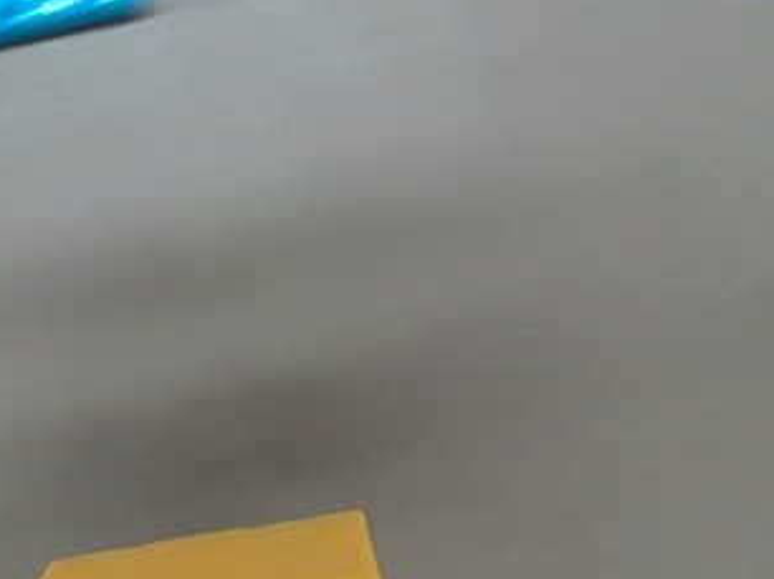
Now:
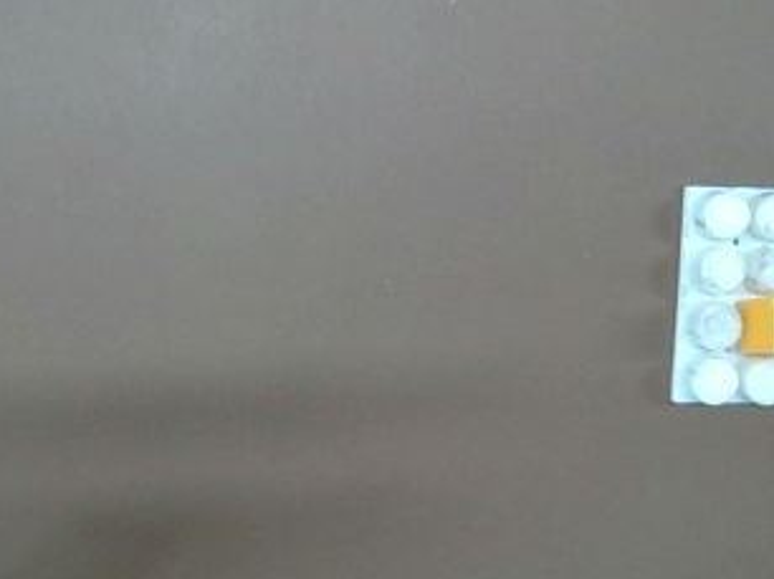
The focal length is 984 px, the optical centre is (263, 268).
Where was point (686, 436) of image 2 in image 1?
out of view
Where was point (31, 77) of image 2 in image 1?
[167, 225]
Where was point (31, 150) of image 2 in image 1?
[187, 326]
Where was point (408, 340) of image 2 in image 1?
[744, 474]
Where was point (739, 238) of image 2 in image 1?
out of view
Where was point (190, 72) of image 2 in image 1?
[389, 172]
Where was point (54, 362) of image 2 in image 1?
out of view
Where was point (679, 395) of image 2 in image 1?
out of view
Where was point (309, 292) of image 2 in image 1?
[601, 438]
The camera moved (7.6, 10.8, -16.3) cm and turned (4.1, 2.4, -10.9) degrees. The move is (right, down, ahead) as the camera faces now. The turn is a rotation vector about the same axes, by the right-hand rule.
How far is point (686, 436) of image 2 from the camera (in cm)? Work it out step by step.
Same point in image 1: out of view, so can't triangulate
Depth ≈ 58.2 cm
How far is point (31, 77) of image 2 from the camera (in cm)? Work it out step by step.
Same point in image 1: (167, 225)
Lens distortion: small
With the camera's turn undone = (167, 225) rotated by (-4.1, -2.4, 10.9) degrees = (129, 274)
Shift in y = 274 - 77 = 197 px
Pixels from centre = 274 - 268 = 6 px
Depth = (focal length · move down - pixels from centre · move ahead) / shift = (984 · 10.8 - 6 · (-16.3)) / 197 = (10627.2 - (-97.8)) / 197 = 10725 / 197 = 54.4 cm
